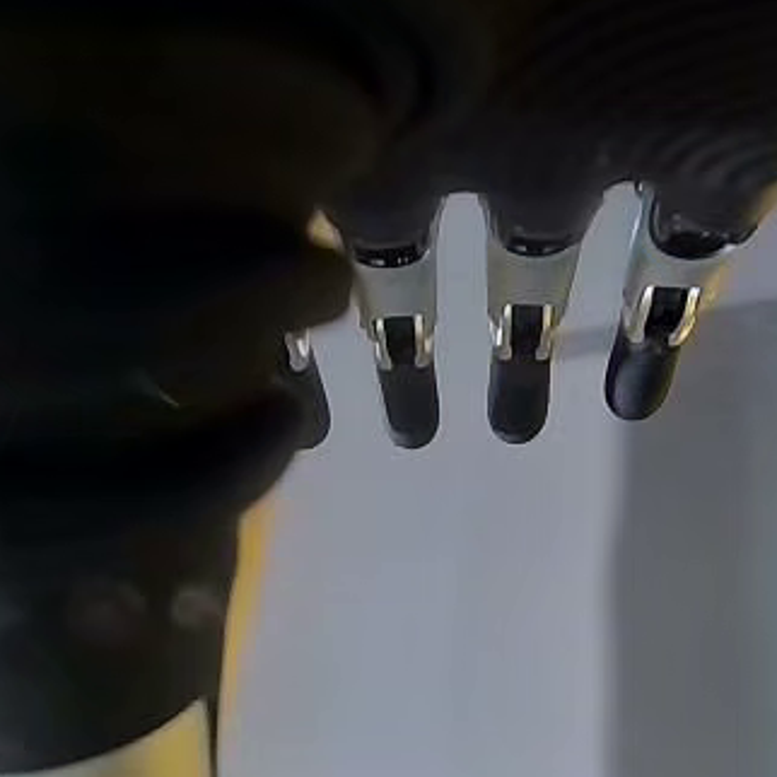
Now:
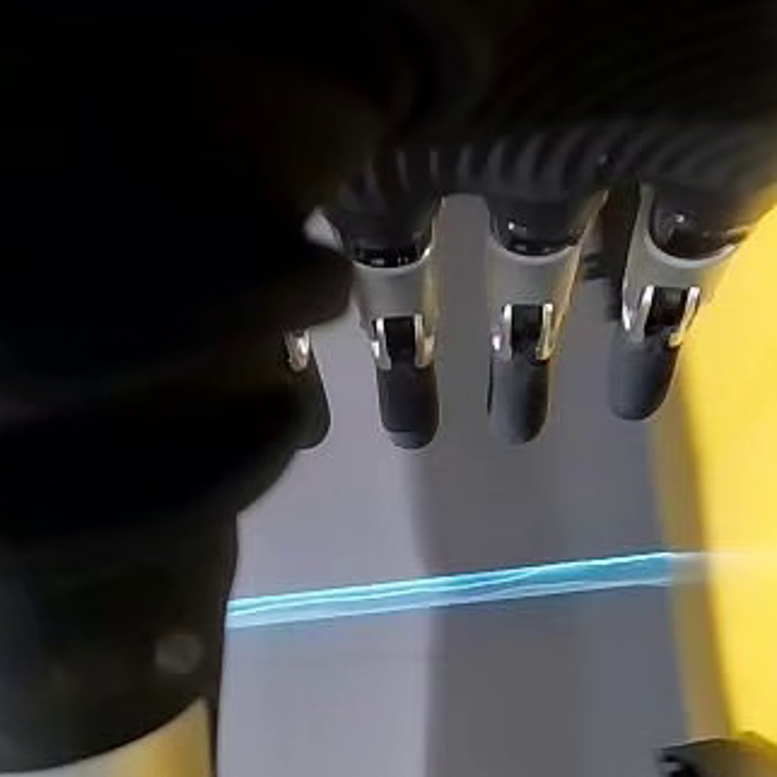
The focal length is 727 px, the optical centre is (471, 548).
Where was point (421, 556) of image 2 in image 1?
out of view
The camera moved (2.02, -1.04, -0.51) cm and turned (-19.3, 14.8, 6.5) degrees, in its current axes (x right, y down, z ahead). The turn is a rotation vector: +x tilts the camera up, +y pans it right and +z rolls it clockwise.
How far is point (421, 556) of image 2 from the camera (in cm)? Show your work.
Same point in image 1: out of view, so can't triangulate
Estimated depth ≈ 94.2 cm
